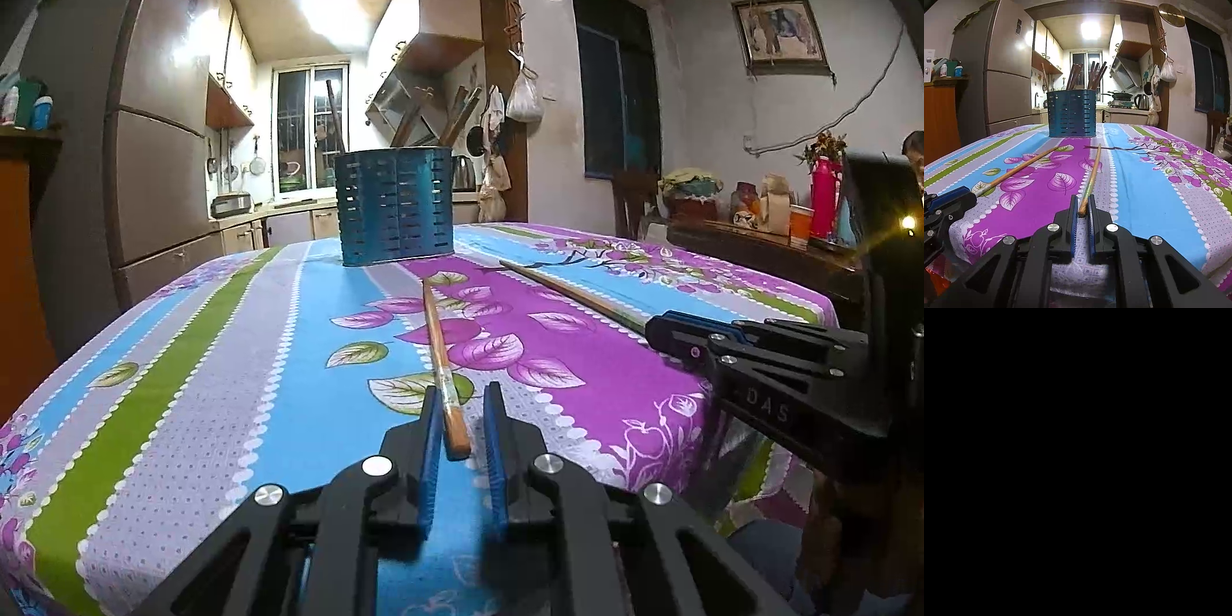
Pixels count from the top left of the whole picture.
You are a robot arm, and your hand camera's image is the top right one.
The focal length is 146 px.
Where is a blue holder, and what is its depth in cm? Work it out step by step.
Location: (1071, 113)
Endpoints: (1047, 113), (1096, 113)
Size in the image = 1096 − 1047 = 49 px
Physical size ≈ 14.0 cm
Depth = focal length × physical size ÷ size in the image = 146 × 14.0 ÷ 49 = 41.7 cm
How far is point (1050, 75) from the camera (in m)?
2.950
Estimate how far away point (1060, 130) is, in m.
0.416
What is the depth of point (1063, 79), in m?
3.046
